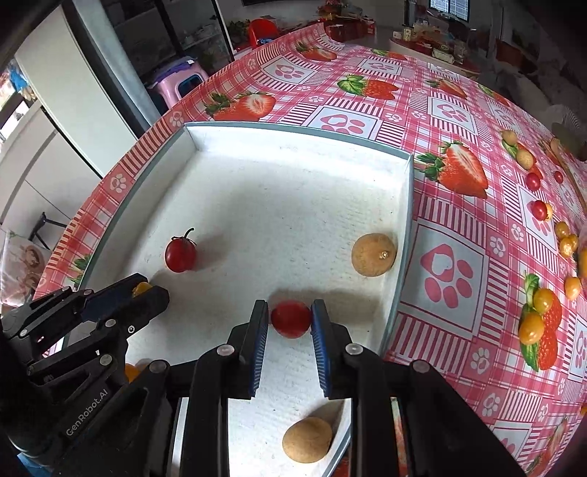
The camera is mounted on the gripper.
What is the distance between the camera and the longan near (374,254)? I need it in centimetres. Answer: 11.5 cm
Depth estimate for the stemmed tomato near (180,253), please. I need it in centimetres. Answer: 13.6 cm
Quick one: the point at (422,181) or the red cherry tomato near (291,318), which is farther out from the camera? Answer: The point at (422,181)
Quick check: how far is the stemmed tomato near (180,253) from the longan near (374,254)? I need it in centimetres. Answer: 11.8 cm
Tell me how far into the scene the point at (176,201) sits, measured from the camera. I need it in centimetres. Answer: 18.2 cm
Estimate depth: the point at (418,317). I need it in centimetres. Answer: 12.0 cm
